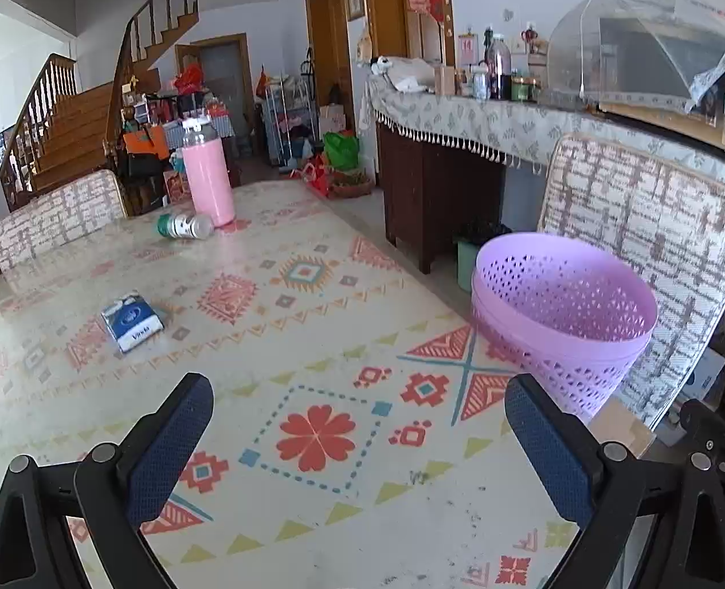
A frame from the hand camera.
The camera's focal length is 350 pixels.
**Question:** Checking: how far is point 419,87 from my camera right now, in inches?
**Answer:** 56.8 in

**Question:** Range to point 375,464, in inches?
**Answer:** 8.0 in

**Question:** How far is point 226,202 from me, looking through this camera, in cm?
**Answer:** 53.5 cm

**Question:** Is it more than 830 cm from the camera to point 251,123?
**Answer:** No

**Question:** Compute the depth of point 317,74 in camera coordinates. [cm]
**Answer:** 338.1 cm

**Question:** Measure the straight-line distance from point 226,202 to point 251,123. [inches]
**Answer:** 172.3 in

